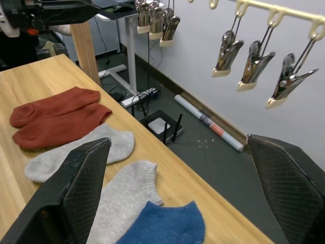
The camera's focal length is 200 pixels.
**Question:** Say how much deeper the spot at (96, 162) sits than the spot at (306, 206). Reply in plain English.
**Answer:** 2.3 centimeters more distance.

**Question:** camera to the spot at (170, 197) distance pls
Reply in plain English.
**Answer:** It's 31.0 centimeters away.

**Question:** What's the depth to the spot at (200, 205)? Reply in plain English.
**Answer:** I'd say 29.8 centimeters.

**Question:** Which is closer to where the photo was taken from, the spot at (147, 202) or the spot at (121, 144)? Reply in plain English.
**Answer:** The spot at (147, 202), by the look of it.

